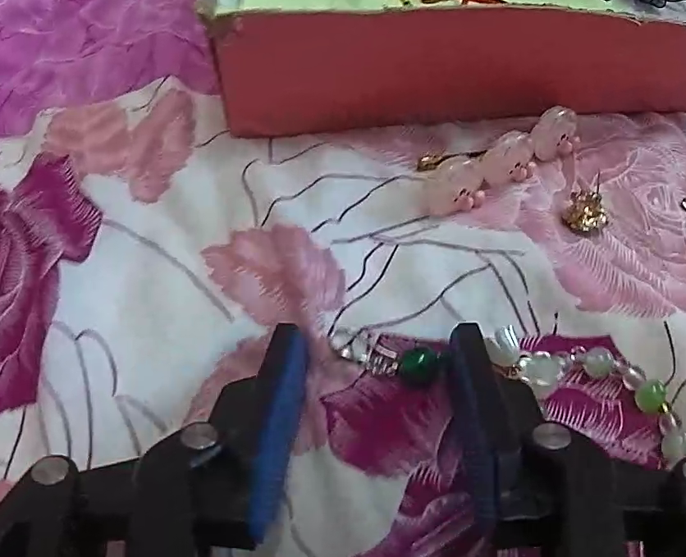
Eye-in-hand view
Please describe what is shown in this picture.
A gripper with two dark jaws reaches over a floral fabric on which beaded jewellery and other small ornaments lie in front of a box.
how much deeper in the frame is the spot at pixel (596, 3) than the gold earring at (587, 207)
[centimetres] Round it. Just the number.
6
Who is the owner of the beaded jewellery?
The photo cannot show this.
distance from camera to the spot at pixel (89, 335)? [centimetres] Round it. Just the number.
12
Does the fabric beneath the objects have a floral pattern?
Yes, the fabric has a floral pattern.
